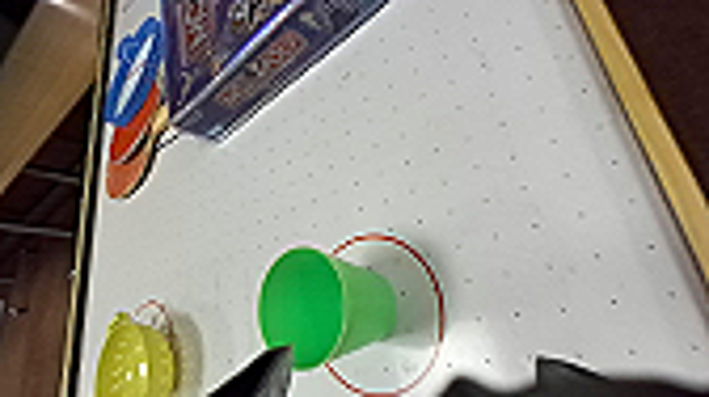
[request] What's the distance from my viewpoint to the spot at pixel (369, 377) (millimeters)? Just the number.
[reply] 290
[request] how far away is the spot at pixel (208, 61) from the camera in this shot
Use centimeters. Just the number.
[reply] 41.8
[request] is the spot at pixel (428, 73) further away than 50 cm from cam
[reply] Nope
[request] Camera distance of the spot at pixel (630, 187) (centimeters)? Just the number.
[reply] 21.6
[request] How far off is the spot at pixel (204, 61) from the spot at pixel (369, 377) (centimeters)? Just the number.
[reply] 36.5
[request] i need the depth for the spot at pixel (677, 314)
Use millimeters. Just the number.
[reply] 192
